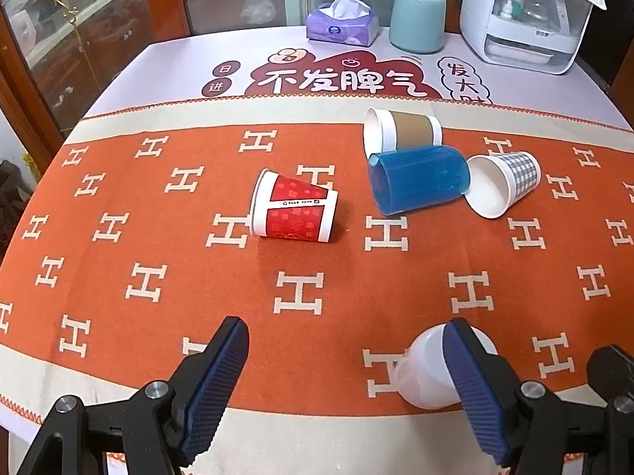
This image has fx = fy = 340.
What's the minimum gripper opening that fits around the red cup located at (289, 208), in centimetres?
7.9 cm
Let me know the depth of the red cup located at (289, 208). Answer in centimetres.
32.0 cm
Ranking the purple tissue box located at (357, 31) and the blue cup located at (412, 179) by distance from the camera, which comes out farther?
the purple tissue box
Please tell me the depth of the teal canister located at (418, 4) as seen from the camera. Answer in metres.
0.532 m
